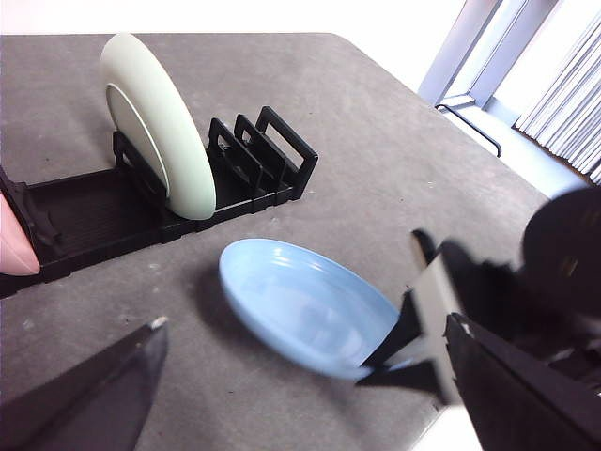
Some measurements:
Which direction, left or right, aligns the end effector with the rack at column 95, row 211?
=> Left.
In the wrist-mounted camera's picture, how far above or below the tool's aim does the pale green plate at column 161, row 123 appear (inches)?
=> Up 1.0 inches.
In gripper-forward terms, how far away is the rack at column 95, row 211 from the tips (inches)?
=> 13.6 inches.
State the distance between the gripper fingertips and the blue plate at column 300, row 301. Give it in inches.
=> 13.1 inches.
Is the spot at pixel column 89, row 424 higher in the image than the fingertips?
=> No.
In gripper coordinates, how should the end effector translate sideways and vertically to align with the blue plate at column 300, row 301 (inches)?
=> Left 0.3 inches, then down 6.4 inches.
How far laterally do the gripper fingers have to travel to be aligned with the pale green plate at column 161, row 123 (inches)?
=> Left 5.0 inches.
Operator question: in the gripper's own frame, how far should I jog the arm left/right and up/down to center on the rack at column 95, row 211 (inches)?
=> Left 9.3 inches, then down 3.2 inches.
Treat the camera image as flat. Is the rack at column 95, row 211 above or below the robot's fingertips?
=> Above.
